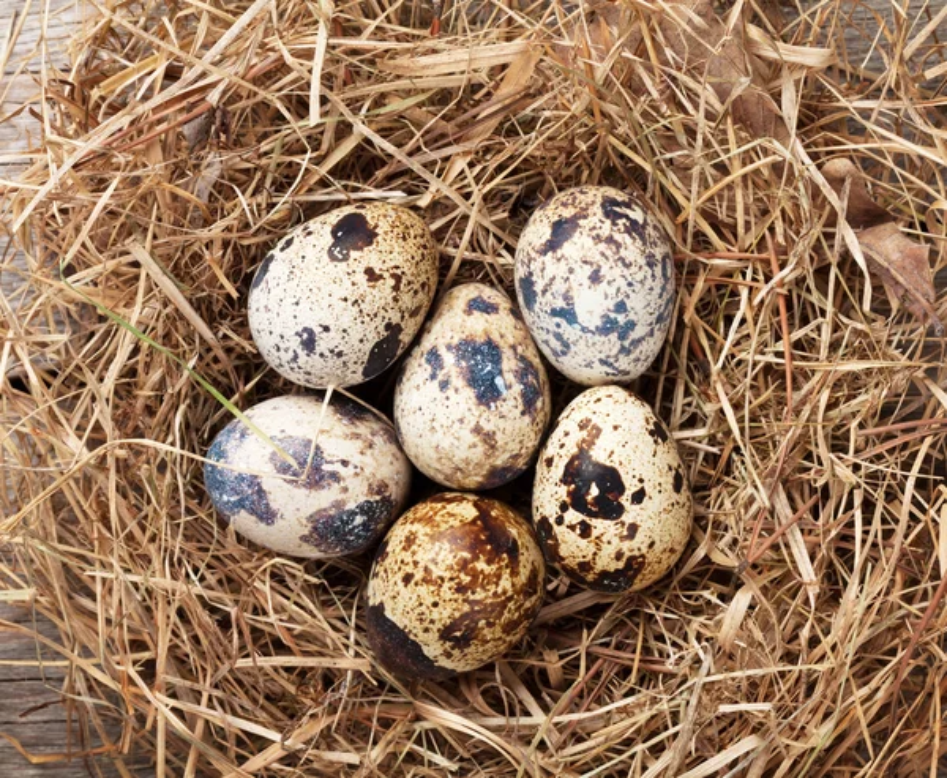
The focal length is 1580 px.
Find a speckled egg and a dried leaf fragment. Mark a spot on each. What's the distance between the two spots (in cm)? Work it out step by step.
Speckled egg: at (308, 477), depth ~ 25.4 cm
Dried leaf fragment: at (886, 245), depth ~ 25.1 cm
Difference in the image plane ~ 9.9 cm
Depth difference = 25.4 - 25.1 = 0.3 cm
Total distance = sqrt(difference in the image plane**2 + depth difference**2) = sqrt(9.9**2 + 0.3**2) = 9.9 cm
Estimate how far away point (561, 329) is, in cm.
25.3
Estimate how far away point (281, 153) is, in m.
0.269
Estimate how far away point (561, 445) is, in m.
0.251
